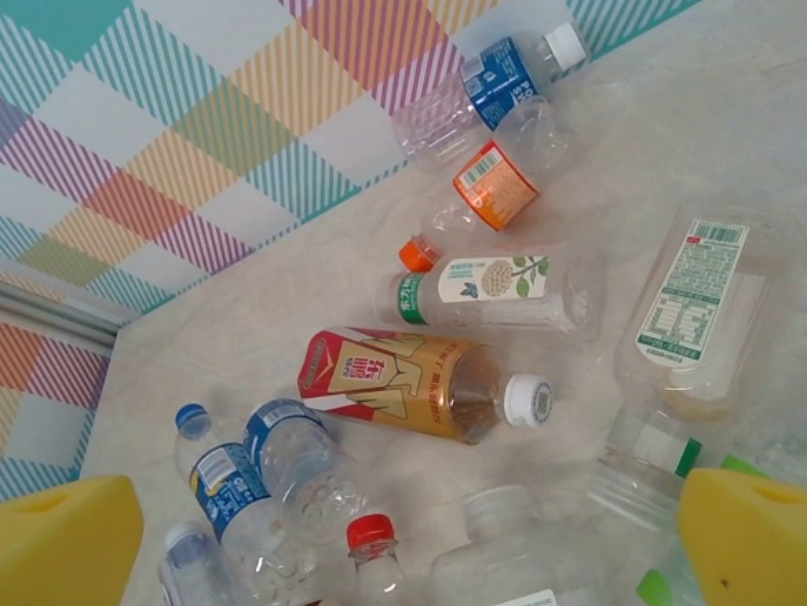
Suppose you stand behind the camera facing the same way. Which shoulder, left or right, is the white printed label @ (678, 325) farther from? Left.
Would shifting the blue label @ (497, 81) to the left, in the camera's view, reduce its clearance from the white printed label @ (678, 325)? No.
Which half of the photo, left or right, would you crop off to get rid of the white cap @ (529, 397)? Right.
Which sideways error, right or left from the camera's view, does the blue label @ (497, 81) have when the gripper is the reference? Right.
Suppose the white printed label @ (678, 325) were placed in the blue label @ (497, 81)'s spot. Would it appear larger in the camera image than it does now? No.
